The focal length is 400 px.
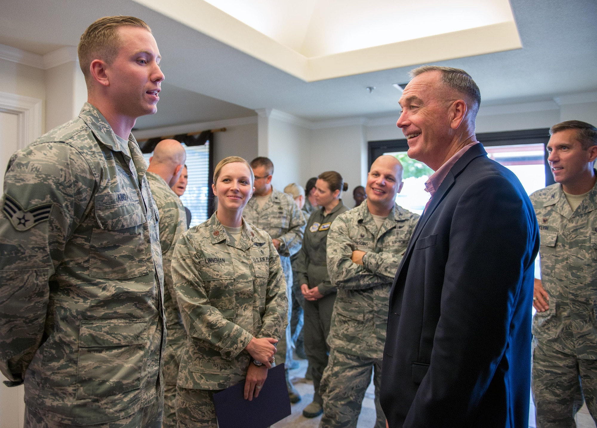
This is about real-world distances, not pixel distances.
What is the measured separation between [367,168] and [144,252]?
17.2 feet

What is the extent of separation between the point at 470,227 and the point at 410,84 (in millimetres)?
552

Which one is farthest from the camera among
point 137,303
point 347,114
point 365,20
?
point 347,114

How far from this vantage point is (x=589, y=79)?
4.02 meters

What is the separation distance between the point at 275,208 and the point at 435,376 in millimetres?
2672

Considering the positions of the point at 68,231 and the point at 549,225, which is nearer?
the point at 68,231

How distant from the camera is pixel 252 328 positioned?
1728 mm

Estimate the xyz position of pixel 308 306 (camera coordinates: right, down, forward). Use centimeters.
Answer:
(8, 75, 326)

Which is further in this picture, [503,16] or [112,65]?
[503,16]

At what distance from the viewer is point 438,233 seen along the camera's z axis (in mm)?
1039

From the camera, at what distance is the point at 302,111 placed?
5.48 m

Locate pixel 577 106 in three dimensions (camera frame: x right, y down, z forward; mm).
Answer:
(3198, -1231, 4586)

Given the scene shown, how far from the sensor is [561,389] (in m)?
2.09

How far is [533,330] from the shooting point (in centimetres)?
232

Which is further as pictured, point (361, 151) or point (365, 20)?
point (361, 151)

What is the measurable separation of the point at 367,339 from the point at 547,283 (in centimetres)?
108

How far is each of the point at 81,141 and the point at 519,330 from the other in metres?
1.28

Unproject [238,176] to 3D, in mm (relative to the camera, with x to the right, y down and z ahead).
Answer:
(-287, -182, 1921)

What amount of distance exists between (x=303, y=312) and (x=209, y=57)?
8.32 feet

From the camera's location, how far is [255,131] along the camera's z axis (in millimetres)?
6488

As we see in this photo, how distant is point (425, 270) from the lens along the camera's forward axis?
3.47 ft

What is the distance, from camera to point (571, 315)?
2105 millimetres

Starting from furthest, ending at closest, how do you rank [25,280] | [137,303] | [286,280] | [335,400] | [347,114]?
[347,114] → [286,280] → [335,400] → [137,303] → [25,280]
